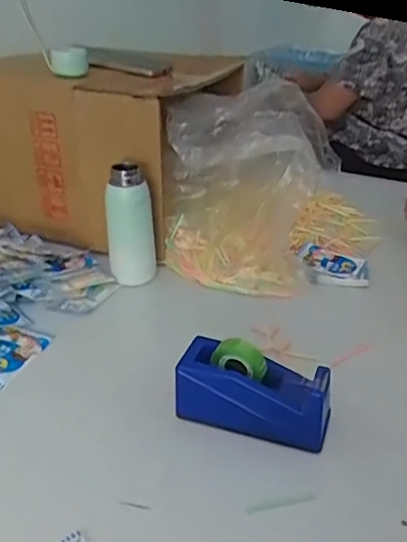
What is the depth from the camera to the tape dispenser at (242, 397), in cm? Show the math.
Opposite edges: (175, 372), (330, 411)
Real size across the view: about 15.9 cm
Size in pixels = sqrt((330 - 175)^2 + (411 - 372)^2) = 160 px
Focal length: about 540 px
Distance = focal length * real size / size in pixels = 540 * 15.9 / 160 = 53.7 cm
